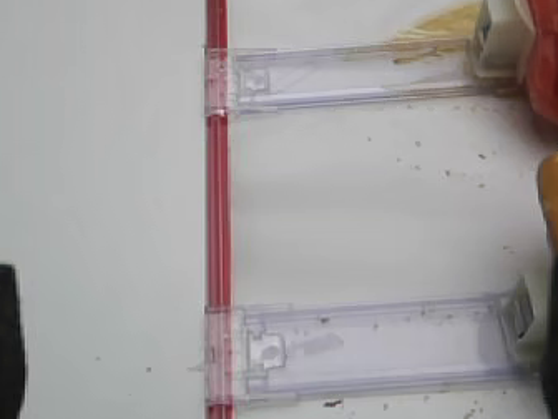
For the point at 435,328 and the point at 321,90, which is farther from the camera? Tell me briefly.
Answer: The farther one is the point at 321,90.
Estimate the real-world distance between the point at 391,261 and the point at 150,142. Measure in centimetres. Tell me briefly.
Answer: About 12.9cm apart.
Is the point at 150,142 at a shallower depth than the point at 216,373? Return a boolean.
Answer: false
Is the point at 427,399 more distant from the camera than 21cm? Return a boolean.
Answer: true
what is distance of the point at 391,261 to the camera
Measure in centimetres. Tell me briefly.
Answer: Around 35.6cm.
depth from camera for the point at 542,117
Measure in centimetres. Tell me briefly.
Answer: Its depth is about 38.5cm.
